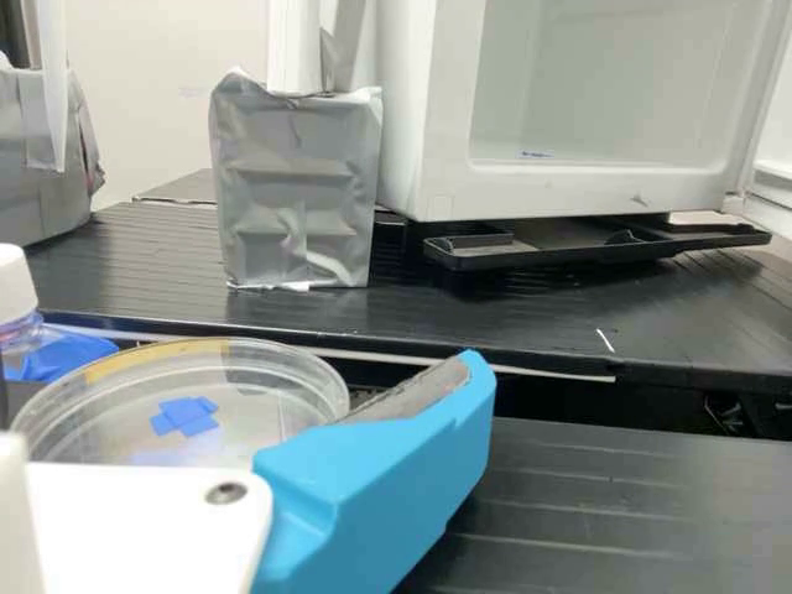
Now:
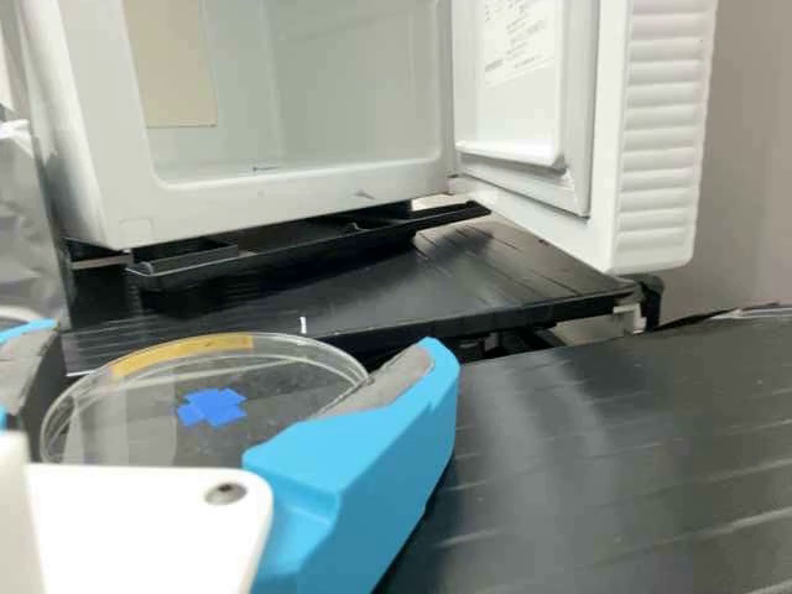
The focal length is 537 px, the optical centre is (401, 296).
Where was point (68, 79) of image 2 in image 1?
[424, 52]
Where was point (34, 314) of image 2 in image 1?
[341, 267]
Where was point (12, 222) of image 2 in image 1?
[347, 181]
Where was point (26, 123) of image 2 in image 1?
[379, 89]
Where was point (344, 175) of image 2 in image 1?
[626, 177]
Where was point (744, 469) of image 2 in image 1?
out of view
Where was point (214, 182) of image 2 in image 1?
[512, 168]
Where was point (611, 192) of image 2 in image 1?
out of view
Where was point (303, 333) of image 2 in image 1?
[608, 348]
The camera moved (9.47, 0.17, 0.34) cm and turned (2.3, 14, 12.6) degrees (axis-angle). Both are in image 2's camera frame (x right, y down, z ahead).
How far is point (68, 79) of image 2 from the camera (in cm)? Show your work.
In image 1: (424, 52)
Lens distortion: small
Without the rotation = (424, 52) rotated by (-2.3, -14, -12.6) degrees = (240, 86)
Parallax in x = 240 - 68 = 172 px
Pixels from centre = 240 - 401 = -161 px
Depth = (focal length * move right - pixels from centre * move ahead) / parallax = (537 * 9.47 - (-161) * 0.34) / 172 = (5085.39 - (-54.74)) / 172 = 5140.13 / 172 = 29.9 cm
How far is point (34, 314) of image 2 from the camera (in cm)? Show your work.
In image 1: (341, 267)
Lens distortion: small
Without the rotation = (341, 267) rotated by (-2.3, -14, -12.6) degrees = (200, 317)
Parallax in x = 200 - 34 = 166 px
Pixels from centre = 200 - 401 = -201 px
Depth = (focal length * move right - pixels from centre * move ahead) / parallax = (537 * 9.47 - (-201) * 0.34) / 166 = (5085.39 - (-68.34)) / 166 = 5153.73 / 166 = 31.0 cm
